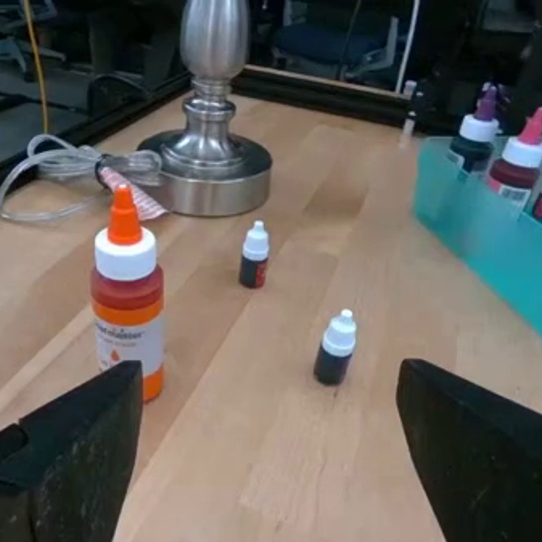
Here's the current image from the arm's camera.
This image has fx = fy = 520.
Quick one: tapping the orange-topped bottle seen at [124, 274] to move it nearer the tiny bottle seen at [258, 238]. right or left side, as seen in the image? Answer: left
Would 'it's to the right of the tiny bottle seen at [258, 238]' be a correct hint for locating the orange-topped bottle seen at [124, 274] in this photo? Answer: no
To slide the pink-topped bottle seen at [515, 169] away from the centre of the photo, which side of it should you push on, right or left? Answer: left
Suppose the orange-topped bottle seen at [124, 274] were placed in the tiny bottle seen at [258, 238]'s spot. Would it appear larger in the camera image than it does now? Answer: no
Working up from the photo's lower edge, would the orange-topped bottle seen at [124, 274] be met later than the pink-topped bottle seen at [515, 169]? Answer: no
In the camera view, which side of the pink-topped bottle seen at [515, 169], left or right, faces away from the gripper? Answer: right
